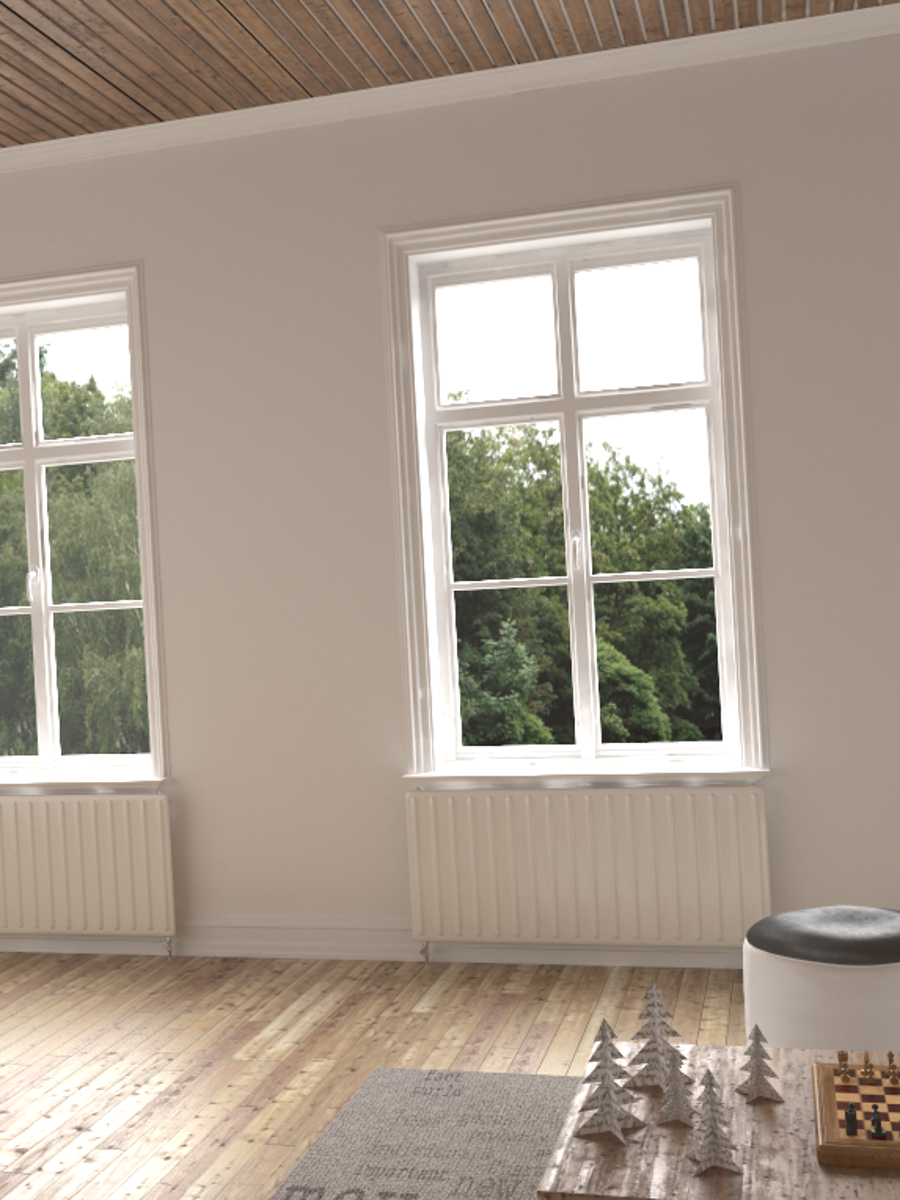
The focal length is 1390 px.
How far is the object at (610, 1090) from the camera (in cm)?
256.6
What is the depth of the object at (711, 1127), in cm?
239.3
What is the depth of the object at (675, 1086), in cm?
260.4
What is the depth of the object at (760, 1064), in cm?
269.8
